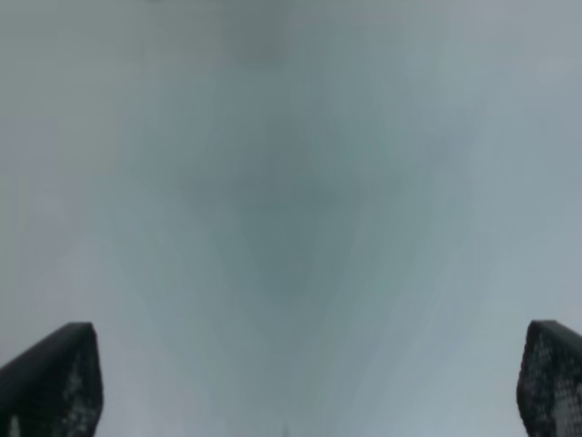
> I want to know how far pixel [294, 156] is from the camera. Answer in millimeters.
296 mm from the camera.
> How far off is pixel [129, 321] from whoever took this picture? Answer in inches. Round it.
Around 12 in.
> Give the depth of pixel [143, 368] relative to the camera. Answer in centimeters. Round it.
I'd say 30 cm.
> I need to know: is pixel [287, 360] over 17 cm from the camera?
Yes
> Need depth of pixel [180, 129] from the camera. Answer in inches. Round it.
I'd estimate 12 in.
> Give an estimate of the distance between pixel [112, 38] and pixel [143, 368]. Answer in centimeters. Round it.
Roughly 17 cm.
